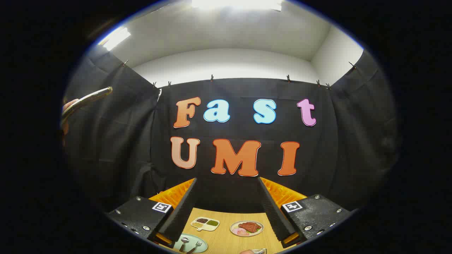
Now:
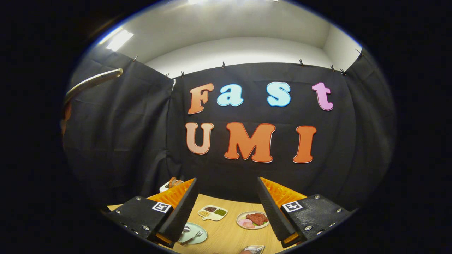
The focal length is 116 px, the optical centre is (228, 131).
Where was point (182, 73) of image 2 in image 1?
[169, 83]
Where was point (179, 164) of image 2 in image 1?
[164, 177]
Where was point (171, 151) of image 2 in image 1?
[155, 164]
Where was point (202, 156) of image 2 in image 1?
[188, 170]
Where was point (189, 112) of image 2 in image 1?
[174, 126]
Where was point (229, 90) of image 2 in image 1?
[216, 105]
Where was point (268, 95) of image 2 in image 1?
[254, 112]
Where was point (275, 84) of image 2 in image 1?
[262, 101]
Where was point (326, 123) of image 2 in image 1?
[308, 138]
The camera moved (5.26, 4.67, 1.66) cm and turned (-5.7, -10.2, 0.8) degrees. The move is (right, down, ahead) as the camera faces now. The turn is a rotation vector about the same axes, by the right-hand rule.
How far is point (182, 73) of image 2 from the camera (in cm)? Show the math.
Match in image 1: (169, 83)
Lens distortion: too large to triangulate
Depth by eye ≈ 115.4 cm
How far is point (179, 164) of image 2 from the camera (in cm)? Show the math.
Match in image 1: (164, 177)
Lens distortion: too large to triangulate
Depth by eye ≈ 105.2 cm
